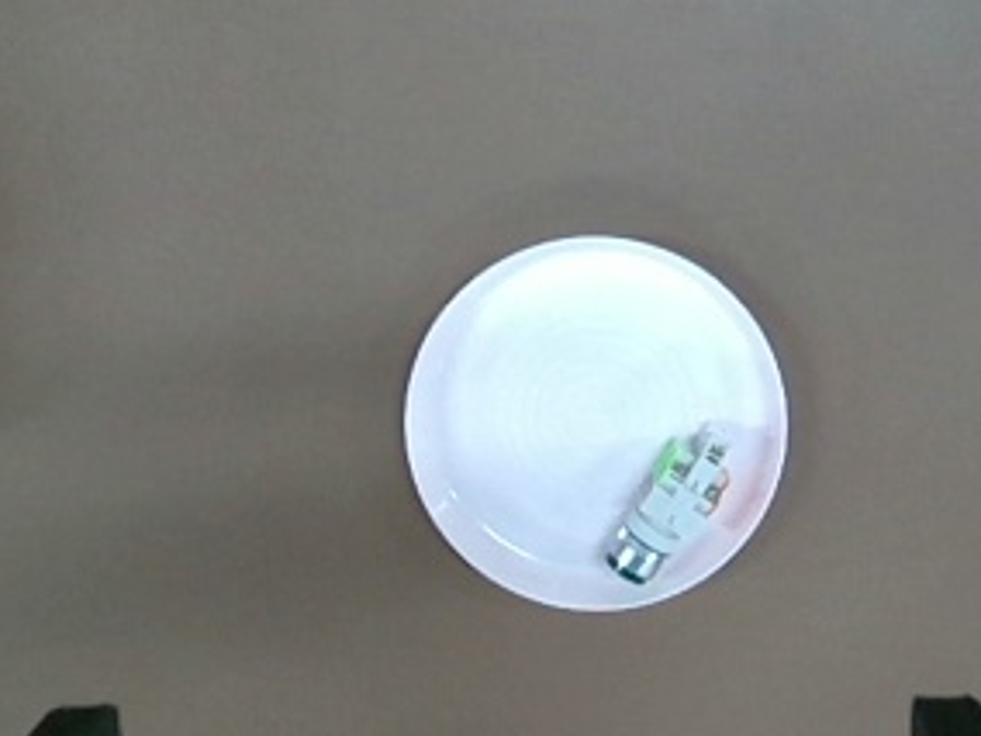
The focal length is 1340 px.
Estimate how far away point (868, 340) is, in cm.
65.3
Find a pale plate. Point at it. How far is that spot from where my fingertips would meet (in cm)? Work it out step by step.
Where the fingertips would meet: pixel (518, 727), depth: about 16.4 cm
Pale plate: pixel (592, 347), depth: about 65.0 cm
Ahead = object depth - fingertip depth = 65.0 - 16.4 = 48.6 cm
Right of the fingertips: about 0.4 cm
Down from the fingertips: about -0.8 cm
Straight-line distance = sqrt(ahead^2 + right^2 + down^2) = sqrt(48.6^2 + 0.4^2 + (-0.8)^2) = 48.6 cm
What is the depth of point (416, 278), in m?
0.655
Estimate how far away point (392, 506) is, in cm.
66.8
